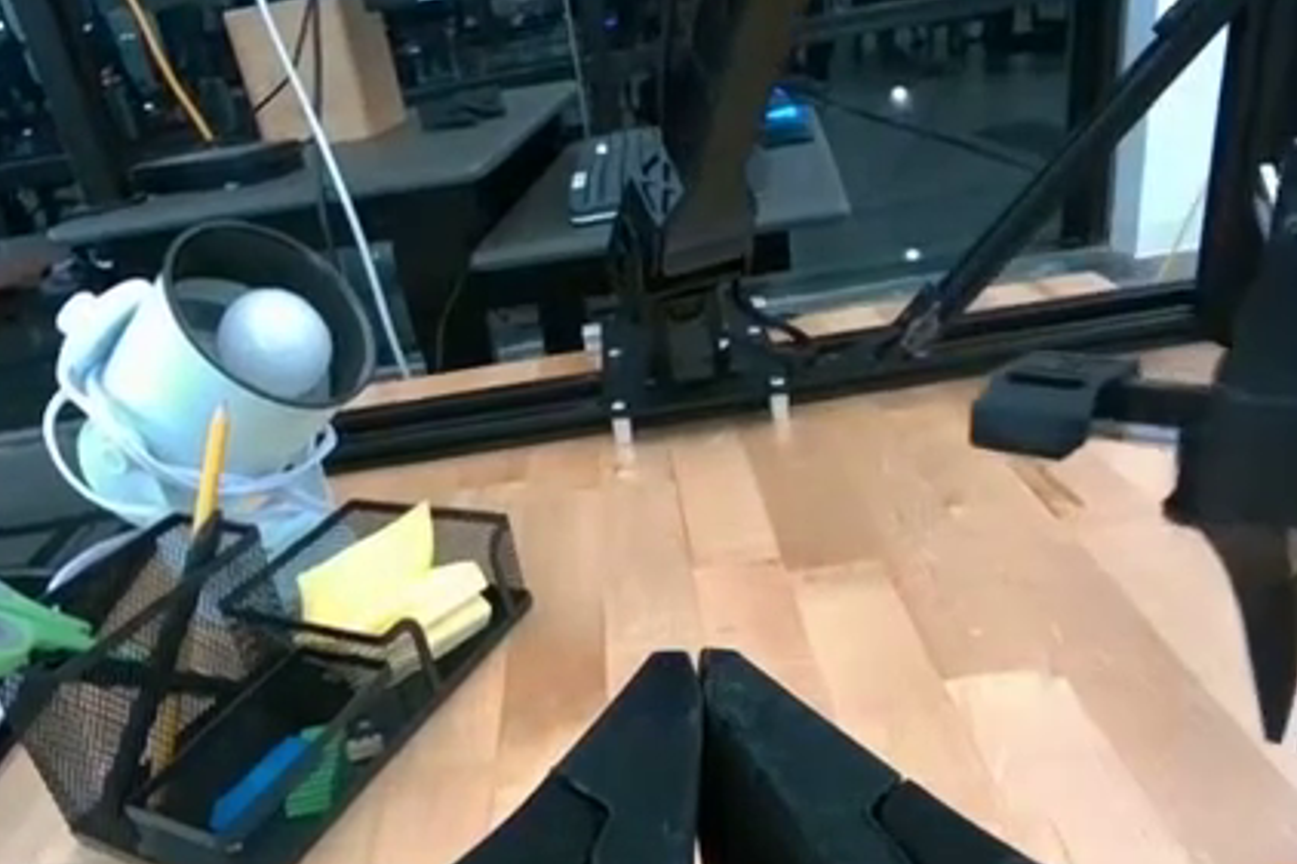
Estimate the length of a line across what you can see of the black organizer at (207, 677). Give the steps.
Actual span ≈ 14.8 cm
Opposite edges: (138, 536), (383, 761)
Span in the image = √((383 − 138)² + (761 − 536)²) = 333 px
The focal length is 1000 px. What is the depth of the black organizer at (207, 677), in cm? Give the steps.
Depth = focal length × actual span / span in the image = 1000 × 14.8 / 333 = 44.4 cm
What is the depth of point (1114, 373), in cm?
26.9
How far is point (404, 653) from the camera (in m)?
0.430
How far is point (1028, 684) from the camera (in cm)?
40.3
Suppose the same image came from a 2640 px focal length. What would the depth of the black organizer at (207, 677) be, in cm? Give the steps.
Depth = focal length × actual span / span in the image = 2640 × 14.8 / 333 = 117.3 cm
